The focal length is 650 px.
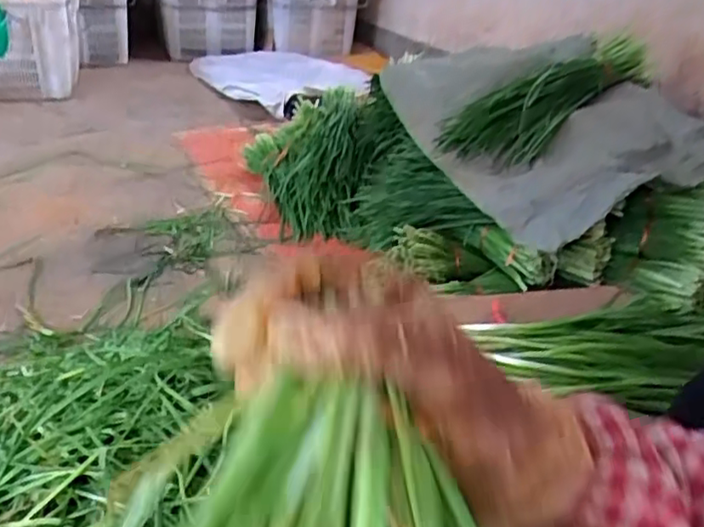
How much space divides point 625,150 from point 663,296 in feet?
0.92

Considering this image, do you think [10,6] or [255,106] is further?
[255,106]

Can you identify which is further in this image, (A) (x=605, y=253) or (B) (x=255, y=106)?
(B) (x=255, y=106)

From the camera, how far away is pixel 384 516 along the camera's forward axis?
0.18 metres

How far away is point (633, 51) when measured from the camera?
1.42 meters

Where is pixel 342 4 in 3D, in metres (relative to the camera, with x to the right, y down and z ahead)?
(-0.040, -1.050, 2.629)

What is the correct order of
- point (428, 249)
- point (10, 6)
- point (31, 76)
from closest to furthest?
point (428, 249)
point (10, 6)
point (31, 76)

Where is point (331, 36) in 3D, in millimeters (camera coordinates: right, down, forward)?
(-86, -940, 2690)

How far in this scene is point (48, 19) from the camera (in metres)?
1.91

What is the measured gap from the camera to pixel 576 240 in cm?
114.1

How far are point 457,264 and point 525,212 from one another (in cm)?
15.5

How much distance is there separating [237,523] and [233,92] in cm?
231.1

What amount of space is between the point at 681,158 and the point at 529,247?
13.86 inches

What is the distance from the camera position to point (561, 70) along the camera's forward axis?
1314 millimetres

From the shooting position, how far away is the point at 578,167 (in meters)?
1.18

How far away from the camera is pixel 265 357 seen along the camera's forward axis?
213 millimetres

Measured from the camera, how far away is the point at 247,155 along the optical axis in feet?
5.78

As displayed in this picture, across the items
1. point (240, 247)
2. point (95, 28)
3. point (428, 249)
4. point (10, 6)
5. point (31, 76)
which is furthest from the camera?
point (95, 28)

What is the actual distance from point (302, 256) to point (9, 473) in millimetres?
740

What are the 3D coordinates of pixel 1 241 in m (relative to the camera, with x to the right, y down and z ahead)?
(-0.750, -0.046, 1.387)

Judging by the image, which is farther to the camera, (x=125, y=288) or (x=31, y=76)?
(x=31, y=76)

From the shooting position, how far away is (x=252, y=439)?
0.678 ft

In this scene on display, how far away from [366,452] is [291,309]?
0.05 metres
